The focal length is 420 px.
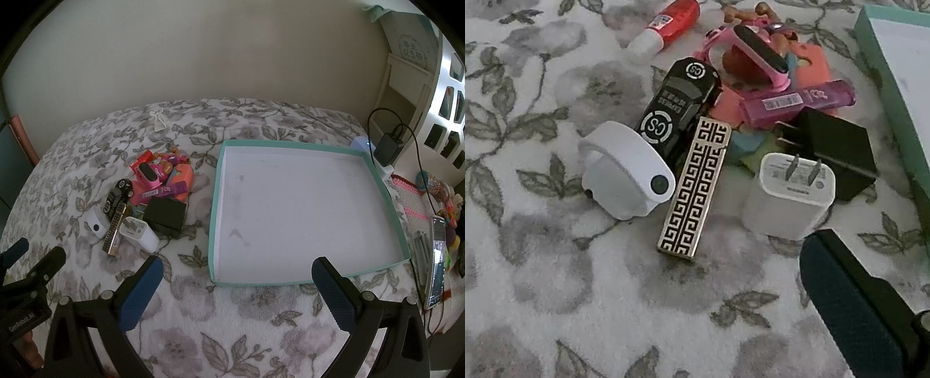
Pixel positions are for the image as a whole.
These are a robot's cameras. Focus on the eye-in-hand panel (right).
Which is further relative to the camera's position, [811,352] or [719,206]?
[719,206]

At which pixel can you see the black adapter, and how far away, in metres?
(838,152), 0.238 metres

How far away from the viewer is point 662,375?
199 mm

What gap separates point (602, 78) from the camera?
0.945 feet

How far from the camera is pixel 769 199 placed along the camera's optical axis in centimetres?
21.5

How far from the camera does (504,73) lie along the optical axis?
0.277 m

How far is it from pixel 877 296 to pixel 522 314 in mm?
178

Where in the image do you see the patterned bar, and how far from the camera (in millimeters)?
[692, 185], 230 millimeters

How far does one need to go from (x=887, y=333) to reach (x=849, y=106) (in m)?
0.255

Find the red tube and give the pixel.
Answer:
(665, 24)

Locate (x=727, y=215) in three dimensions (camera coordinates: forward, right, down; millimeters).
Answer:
(249, 18, 16)

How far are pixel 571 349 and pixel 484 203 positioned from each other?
0.101 meters

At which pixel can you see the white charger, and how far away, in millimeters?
(786,197), 212 millimeters

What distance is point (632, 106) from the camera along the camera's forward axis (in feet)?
0.914

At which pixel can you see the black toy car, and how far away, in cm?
[679, 103], 23.6 cm

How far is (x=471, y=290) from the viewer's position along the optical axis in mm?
202

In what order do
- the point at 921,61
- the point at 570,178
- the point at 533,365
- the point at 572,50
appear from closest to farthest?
the point at 533,365
the point at 570,178
the point at 572,50
the point at 921,61

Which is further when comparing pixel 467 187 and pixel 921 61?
pixel 921 61

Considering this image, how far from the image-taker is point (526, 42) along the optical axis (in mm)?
297

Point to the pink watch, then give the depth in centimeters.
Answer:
[751, 51], 25.6 centimeters

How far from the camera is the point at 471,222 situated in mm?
221

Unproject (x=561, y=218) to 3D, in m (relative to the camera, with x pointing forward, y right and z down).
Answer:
(0.232, -0.077, 0.018)

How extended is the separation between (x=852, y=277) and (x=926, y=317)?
21mm
